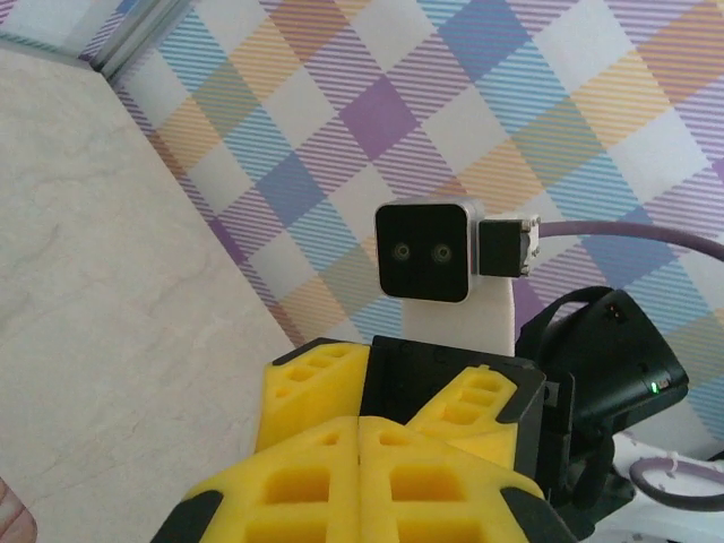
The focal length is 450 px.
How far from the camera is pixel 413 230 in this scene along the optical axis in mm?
184

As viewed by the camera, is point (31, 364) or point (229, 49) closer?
point (31, 364)

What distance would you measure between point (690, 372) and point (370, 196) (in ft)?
1.749

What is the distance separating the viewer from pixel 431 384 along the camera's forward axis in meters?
0.178

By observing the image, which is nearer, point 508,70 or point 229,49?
point 508,70

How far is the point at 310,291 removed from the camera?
738 mm

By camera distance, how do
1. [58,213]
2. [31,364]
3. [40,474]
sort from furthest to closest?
[58,213], [31,364], [40,474]

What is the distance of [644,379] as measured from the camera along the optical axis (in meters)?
0.208

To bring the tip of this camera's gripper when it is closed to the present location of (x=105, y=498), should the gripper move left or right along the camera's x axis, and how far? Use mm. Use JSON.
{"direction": "left", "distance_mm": 199}

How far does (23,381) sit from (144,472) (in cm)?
12.4

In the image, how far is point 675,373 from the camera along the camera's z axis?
205mm

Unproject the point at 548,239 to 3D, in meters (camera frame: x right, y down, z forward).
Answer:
(0.278, -0.049, 0.639)

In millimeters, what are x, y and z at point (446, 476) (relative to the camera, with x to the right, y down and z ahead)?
(14, 32, 70)

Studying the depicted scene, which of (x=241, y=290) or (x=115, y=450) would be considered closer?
(x=115, y=450)

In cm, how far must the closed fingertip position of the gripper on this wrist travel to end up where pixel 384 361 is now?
9.6

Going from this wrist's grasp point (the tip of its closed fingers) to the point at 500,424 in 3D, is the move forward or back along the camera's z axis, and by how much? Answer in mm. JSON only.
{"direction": "forward", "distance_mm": 22}

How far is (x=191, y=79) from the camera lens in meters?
0.707

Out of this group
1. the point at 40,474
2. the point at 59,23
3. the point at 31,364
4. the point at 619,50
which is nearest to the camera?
the point at 40,474

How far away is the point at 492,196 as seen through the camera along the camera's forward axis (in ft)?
2.099

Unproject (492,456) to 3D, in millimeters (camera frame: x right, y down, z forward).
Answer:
(33, 44, 106)

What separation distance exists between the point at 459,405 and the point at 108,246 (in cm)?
48.5

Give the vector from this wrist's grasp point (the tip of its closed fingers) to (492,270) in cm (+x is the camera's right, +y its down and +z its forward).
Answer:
(5.2, -3.6, 7.9)

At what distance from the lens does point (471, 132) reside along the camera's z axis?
2.056ft

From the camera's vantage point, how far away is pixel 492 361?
0.166 meters

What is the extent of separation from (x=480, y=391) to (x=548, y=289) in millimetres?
576

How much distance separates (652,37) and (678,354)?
0.432m

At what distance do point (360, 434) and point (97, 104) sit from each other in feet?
2.320
